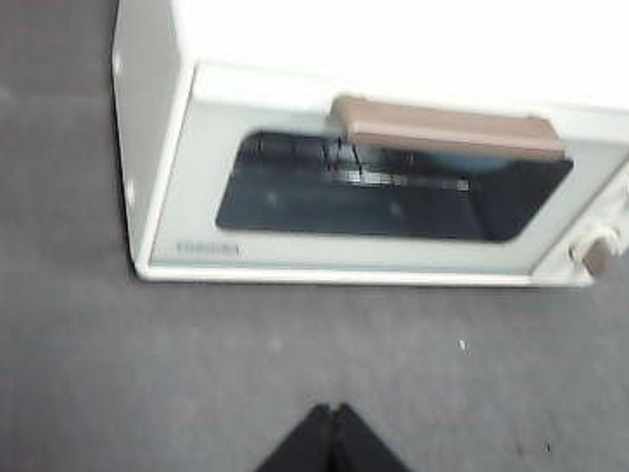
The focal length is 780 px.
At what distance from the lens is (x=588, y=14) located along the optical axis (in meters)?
0.515

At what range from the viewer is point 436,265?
0.566 metres

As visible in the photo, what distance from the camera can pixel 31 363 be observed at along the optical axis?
46.4 centimetres

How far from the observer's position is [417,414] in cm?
52.4

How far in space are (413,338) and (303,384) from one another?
0.099m

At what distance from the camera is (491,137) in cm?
42.7

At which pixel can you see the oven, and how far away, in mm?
(403, 118), 412 mm

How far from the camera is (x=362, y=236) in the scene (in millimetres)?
521

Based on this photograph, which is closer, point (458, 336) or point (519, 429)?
point (519, 429)

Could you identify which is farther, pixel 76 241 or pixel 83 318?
pixel 76 241

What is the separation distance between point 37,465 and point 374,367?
22.5 cm

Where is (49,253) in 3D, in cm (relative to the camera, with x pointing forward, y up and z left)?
(51.8, -1.2, 17.3)

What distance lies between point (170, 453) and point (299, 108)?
0.212m

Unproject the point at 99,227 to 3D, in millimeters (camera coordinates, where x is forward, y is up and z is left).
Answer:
(544, 6, 148)

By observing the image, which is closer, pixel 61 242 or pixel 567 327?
pixel 61 242

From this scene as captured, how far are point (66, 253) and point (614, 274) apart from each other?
45.7 centimetres

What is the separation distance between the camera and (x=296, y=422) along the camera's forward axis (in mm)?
492

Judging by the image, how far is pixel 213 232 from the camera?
0.481 meters
